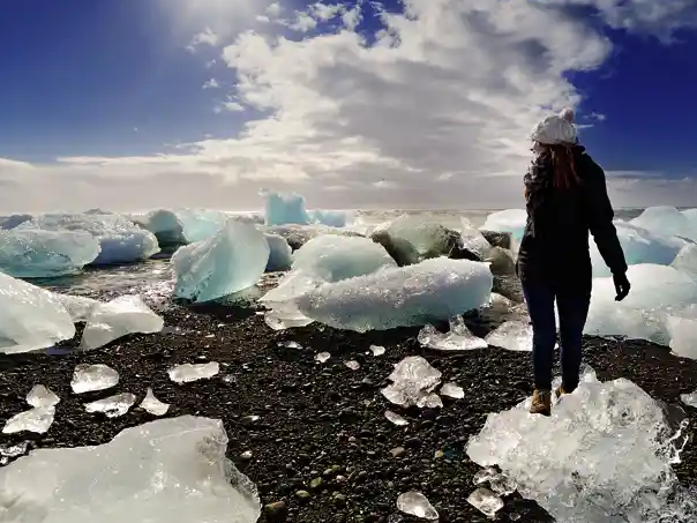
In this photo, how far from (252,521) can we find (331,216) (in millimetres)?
19093

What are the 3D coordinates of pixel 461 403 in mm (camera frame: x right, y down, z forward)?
(723, 911, 3324)

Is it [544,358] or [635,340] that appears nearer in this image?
[544,358]

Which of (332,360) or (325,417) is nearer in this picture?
(325,417)

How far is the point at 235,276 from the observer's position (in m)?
7.15

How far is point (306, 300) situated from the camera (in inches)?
206

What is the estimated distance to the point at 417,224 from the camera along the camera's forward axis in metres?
8.87

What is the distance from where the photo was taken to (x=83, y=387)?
3.56 m

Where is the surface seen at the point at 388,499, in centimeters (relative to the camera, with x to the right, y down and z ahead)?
(18, 107, 233)

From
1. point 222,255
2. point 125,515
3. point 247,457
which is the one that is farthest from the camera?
point 222,255

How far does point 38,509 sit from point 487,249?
8037 millimetres

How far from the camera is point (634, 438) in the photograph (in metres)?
2.40

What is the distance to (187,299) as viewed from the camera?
6.72 meters

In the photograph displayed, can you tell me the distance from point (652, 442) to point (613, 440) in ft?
0.78

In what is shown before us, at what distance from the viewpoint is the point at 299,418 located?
10.3 ft

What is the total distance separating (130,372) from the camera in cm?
390

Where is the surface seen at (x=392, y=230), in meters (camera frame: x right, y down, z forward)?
(0.78, -0.56, 8.96)

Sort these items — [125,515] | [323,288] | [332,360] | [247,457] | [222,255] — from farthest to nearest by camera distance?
[222,255] → [323,288] → [332,360] → [247,457] → [125,515]

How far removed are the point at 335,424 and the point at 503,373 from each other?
4.81 ft

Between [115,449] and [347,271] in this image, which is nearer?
[115,449]

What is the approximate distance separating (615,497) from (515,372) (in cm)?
163

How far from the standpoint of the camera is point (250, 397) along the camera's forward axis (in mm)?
3452

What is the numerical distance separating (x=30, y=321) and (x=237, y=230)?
3113 millimetres
